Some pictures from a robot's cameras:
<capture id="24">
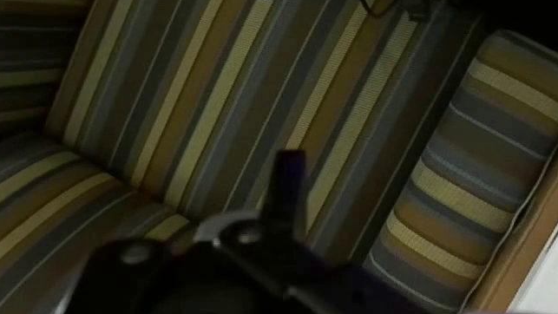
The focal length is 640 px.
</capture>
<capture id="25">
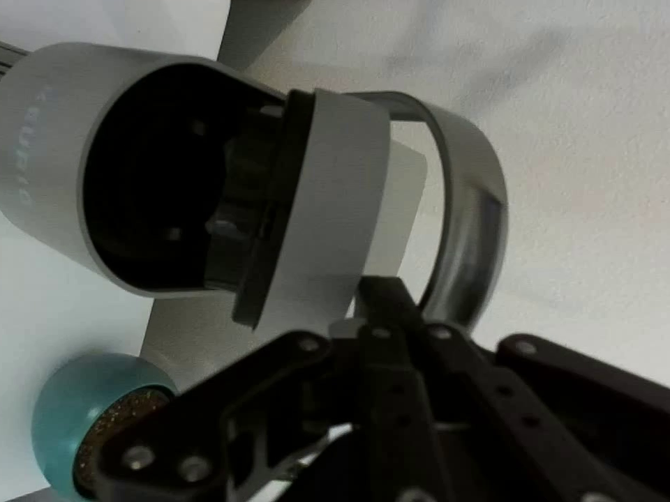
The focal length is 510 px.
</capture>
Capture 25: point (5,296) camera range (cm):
45.2
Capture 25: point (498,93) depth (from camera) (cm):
64.5
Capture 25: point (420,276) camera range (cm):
71.8
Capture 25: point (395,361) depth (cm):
11.3
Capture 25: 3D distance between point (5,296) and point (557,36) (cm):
64.6
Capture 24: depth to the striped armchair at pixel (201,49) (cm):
103.2
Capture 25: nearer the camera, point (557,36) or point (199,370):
point (557,36)
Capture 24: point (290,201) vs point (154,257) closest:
point (154,257)
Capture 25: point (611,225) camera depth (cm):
60.0
